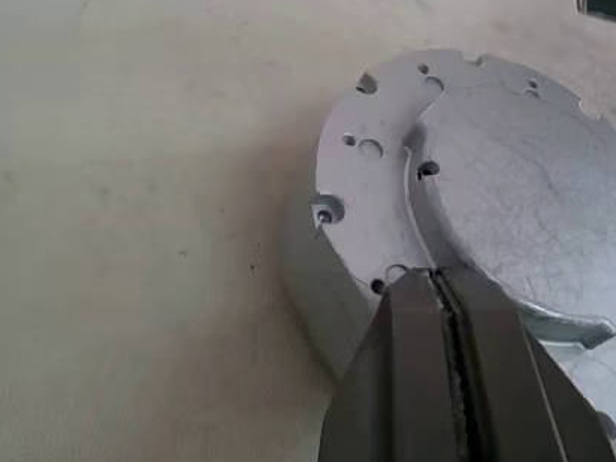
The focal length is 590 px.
Judging by eye, pixel x=60, y=44 is 146 mm from the camera.
Along the camera's viewing axis, pixel x=265, y=335 is 123 mm out.
Out of pixel x=195, y=386 and pixel x=91, y=9, the one further from the camera is pixel x=91, y=9.
Checking pixel x=144, y=256 against pixel x=238, y=100, the one with less depth is pixel x=144, y=256.
